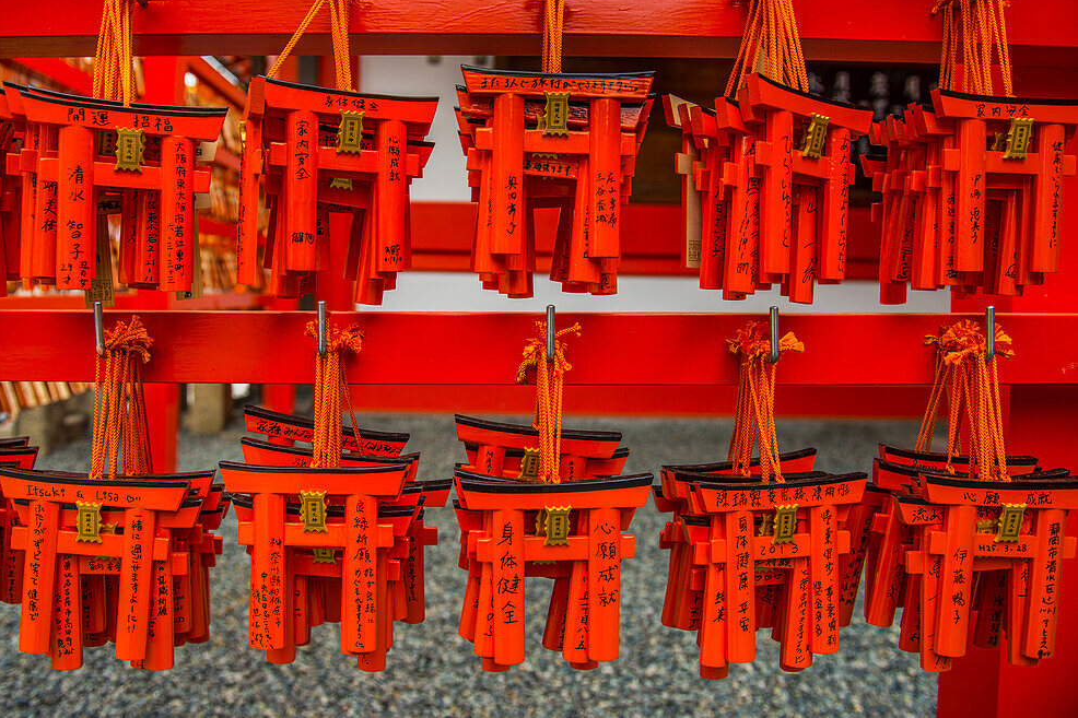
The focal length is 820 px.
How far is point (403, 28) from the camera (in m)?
0.697
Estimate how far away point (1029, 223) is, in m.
0.630
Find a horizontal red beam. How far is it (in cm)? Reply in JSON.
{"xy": [490, 15], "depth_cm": 69.4}
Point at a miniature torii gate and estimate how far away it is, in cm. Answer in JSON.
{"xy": [327, 178], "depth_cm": 62.1}
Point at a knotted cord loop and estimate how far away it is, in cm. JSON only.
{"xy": [548, 393], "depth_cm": 64.2}
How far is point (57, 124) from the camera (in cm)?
58.9
